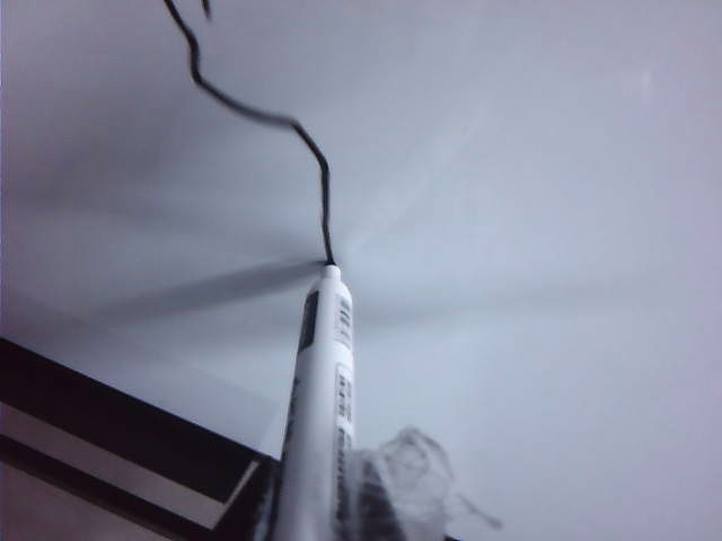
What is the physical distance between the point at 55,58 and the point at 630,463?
0.26 metres

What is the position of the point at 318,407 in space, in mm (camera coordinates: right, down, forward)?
(-10, 30, 110)

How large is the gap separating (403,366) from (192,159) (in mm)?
118

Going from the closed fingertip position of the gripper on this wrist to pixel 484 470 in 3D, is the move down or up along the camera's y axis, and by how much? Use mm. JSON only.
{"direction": "down", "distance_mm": 64}

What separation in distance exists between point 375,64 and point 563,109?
4.7cm

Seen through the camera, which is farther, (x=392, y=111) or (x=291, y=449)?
(x=392, y=111)

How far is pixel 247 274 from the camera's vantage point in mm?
210

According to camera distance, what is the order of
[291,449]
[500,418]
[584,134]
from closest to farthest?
1. [291,449]
2. [584,134]
3. [500,418]

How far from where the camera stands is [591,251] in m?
0.15

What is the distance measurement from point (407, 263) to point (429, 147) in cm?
4.6

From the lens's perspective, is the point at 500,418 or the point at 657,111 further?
the point at 500,418

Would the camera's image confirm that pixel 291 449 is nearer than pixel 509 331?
Yes

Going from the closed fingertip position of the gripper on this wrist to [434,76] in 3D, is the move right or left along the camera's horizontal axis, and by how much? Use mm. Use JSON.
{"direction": "right", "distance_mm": 26}

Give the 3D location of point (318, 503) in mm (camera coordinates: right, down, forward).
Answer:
(-8, 40, 89)

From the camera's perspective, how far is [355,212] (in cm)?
16.7

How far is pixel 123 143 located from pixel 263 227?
0.183 ft

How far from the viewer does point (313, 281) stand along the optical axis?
0.20m

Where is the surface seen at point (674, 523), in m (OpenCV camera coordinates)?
(0.143, 0.119, 0.238)

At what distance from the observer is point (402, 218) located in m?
0.16

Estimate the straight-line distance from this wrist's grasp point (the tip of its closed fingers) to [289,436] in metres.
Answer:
0.01

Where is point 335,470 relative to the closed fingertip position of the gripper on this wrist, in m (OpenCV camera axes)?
(0.003, 0.001, 0.000)

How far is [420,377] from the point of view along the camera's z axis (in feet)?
0.72

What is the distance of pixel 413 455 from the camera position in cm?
9.2

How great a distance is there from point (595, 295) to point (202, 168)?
134mm

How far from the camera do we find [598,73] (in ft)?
0.38

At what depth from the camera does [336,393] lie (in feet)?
0.38

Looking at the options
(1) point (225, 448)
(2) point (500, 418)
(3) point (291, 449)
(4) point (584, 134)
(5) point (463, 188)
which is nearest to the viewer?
(3) point (291, 449)
